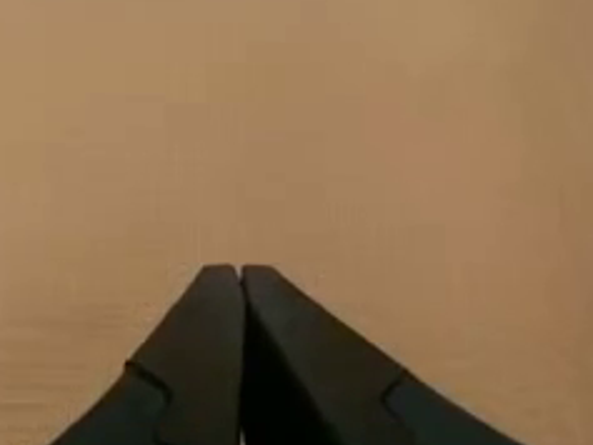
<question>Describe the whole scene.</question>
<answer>Two dark gripper fingers reach up from the bottom of the view, with their tips close together. Behind them is a blurry tan or light brown surface that fills the rest of the picture. No separate objects can be made out on it.</answer>
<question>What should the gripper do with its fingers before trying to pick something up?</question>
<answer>Open them first.</answer>
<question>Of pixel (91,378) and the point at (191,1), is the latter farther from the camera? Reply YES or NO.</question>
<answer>YES</answer>
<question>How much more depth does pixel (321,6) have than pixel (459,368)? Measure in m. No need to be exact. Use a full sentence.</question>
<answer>Behind pixel (459,368), at a greater camera distance, sits pixel (321,6), by 0.04 m.</answer>
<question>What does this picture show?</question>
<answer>The dark tips of a gripper are held together in front of a plain, blurry tan surface.</answer>
